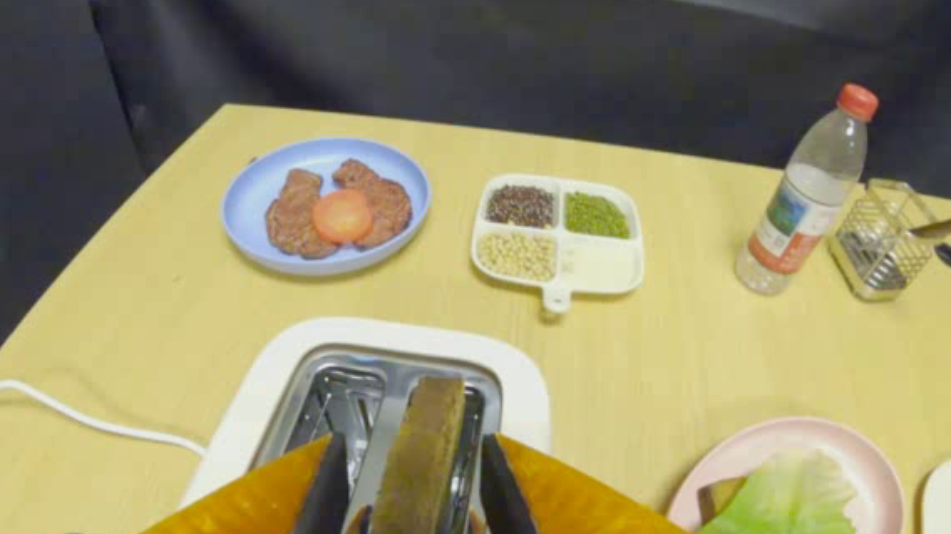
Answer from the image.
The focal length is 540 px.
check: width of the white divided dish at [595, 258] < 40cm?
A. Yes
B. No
A
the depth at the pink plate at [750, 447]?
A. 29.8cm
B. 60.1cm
A
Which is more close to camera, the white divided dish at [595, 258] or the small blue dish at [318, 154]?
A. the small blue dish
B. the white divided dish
B
